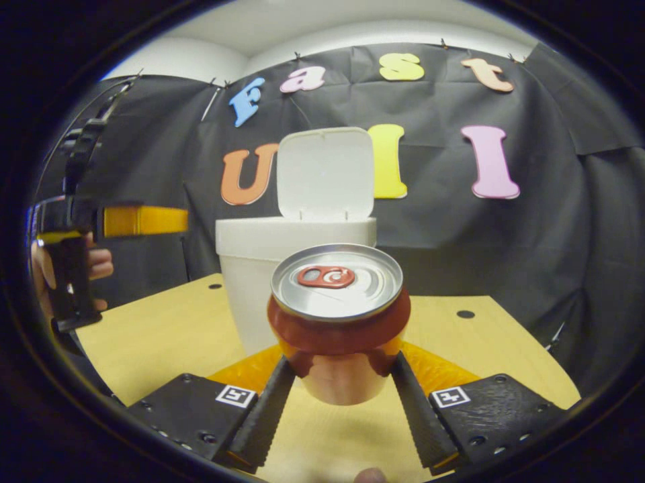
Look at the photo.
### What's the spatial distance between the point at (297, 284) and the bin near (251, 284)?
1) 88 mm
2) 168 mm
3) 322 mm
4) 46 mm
2) 168 mm

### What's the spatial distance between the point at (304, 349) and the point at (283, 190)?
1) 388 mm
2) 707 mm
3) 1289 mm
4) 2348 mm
1) 388 mm

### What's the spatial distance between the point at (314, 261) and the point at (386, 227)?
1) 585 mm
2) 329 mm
1) 585 mm

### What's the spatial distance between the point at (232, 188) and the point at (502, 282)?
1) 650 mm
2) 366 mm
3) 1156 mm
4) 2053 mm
3) 1156 mm

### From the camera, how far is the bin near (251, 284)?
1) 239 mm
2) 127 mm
1) 239 mm

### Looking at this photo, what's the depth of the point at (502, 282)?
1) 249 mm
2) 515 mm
2) 515 mm

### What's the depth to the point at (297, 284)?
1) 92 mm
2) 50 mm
1) 92 mm

